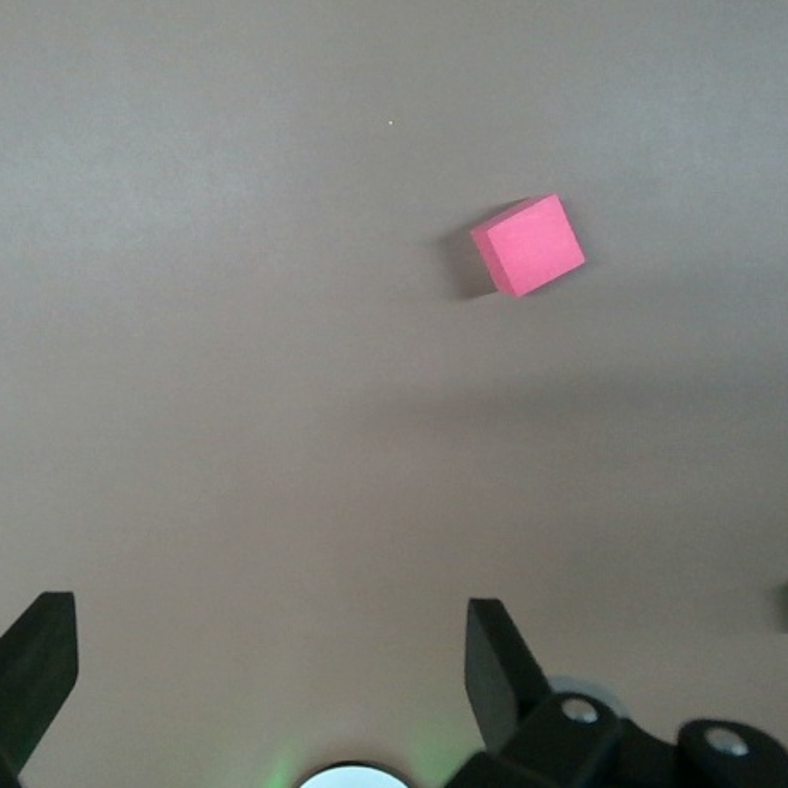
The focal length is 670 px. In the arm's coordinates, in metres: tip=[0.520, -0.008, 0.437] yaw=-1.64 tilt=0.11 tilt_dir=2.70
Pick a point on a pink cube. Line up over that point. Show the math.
Pink cube: pixel (526, 244)
Going straight down, the gripper lands at: (321, 362)
Offset right in the picture ≈ 0.162 m
Offset up in the picture ≈ 0.100 m
Picture right, in the arm's axes = (cos(yaw), sin(yaw)) = (cos(-1.64), sin(-1.64)) = (-0.069, -0.998)
Picture up, in the arm's axes = (-sin(yaw), cos(yaw)) = (0.998, -0.069)
Move = offset right · picture right + offset up · picture up = 0.162 · (-0.069, -0.998) + 0.100 · (0.998, -0.069) = (0.089, -0.169) m
Goal = tip + move = (0.520, -0.008) + (0.089, -0.169) = (0.609, -0.177) m
Length of the move = √(0.089² + (-0.169)²) = 0.191 m
Lined up before the move (within 0.02 m)? 0.191 ≥ 0.02, so no
